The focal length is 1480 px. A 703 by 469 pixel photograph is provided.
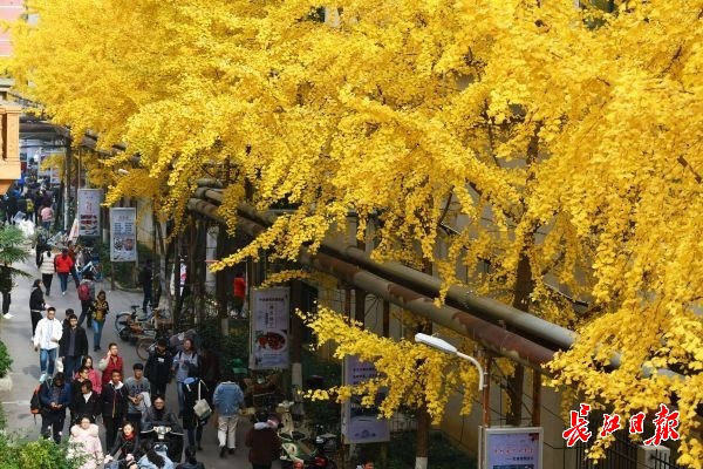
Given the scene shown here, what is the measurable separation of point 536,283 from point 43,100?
2951 centimetres

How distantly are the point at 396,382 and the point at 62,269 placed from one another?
2413 cm

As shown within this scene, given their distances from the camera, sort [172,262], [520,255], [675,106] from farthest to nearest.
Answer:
[172,262]
[520,255]
[675,106]

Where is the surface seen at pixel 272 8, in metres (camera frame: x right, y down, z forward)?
(-1.09, -3.12, 20.44)

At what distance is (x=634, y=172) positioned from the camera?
1034 cm

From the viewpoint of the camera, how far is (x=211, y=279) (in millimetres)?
38688

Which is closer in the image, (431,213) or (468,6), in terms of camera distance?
(468,6)

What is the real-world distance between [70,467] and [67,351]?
9.31 m

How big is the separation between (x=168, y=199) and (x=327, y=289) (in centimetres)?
607

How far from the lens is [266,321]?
24.0 meters

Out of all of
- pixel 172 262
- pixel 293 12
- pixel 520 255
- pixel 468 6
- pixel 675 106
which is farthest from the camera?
pixel 172 262

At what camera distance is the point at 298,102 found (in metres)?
19.7

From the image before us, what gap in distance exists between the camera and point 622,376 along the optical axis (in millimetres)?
10258

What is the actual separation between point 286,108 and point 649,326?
926 centimetres

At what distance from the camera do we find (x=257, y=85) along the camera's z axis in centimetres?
1881

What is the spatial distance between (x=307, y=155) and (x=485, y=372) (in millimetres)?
3893

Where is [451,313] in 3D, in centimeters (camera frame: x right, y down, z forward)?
(105, 83, 1553)

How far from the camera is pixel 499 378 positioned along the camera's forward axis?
17578 mm

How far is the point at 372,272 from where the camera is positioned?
63.1 feet

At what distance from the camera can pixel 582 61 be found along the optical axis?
1080 centimetres

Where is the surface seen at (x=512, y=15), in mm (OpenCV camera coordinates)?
(1263, -1713, 11570)

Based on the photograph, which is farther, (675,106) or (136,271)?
(136,271)

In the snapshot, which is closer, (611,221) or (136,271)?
(611,221)
